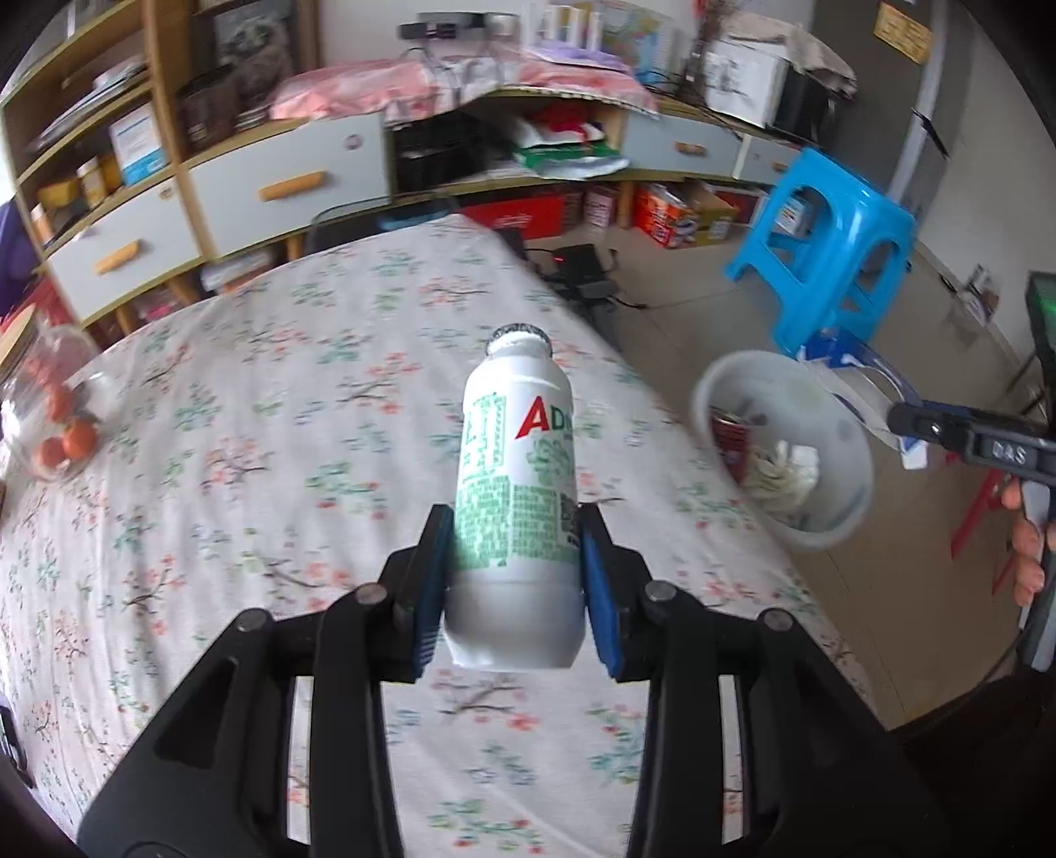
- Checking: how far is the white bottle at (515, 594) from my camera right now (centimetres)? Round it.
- It's 9 cm away.
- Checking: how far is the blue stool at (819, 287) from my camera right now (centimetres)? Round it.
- It's 68 cm away.
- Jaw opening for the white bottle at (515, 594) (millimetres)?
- I'd put it at 33 mm.
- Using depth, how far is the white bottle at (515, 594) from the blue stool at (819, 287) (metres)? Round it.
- Around 0.96 m, point to point.
